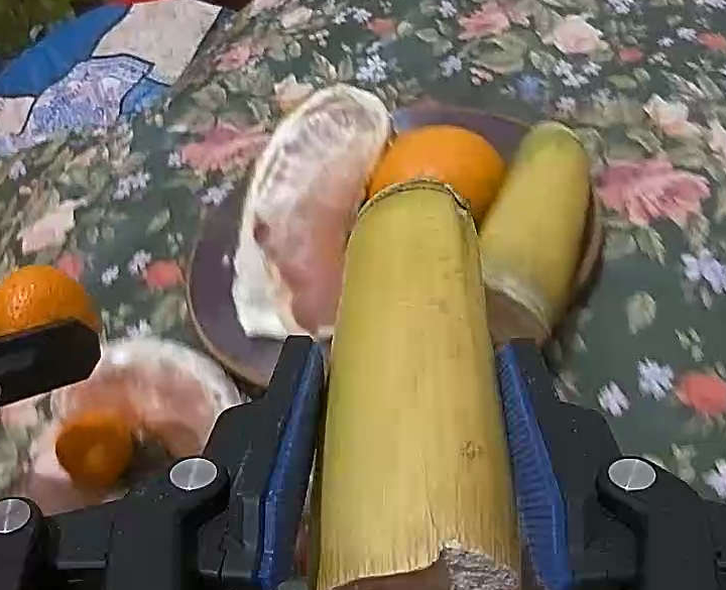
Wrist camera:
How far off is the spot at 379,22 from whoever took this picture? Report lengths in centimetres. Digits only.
46.1

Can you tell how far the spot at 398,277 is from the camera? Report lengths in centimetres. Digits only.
12.5

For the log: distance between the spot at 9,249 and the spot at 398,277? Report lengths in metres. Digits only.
0.328

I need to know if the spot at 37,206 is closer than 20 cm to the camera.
No.

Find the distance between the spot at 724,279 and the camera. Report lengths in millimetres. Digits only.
235

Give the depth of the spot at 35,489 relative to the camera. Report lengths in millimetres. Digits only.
244

